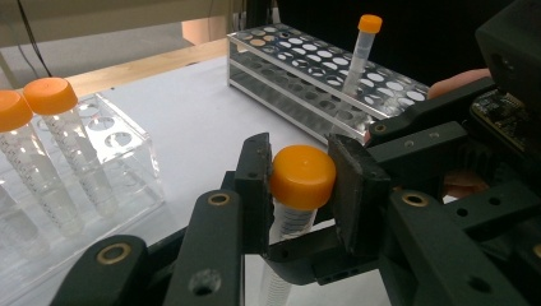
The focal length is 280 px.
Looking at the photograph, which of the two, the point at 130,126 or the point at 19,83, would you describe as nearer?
the point at 130,126

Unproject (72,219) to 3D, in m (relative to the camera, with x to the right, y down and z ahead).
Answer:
(-0.134, 0.045, 0.186)

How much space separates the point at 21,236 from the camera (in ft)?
0.543

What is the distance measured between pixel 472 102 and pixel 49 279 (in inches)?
10.61

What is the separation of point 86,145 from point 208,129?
16.1 centimetres

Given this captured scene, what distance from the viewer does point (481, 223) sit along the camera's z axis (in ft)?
0.274

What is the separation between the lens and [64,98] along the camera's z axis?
5.65 inches

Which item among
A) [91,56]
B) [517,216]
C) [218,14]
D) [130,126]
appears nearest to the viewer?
[517,216]

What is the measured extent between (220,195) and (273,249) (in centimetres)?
4.3

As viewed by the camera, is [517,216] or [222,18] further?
[222,18]

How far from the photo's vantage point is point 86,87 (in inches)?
15.51

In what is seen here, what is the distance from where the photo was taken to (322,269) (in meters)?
0.100

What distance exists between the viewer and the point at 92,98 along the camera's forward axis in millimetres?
223

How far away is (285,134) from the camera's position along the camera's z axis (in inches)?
13.09

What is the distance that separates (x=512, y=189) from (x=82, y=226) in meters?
0.239

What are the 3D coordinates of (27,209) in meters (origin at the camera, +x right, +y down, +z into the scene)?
(-0.141, 0.033, 0.160)

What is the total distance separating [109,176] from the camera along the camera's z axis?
0.638 ft

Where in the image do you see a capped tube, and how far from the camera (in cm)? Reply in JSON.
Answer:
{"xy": [300, 191], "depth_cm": 8.9}
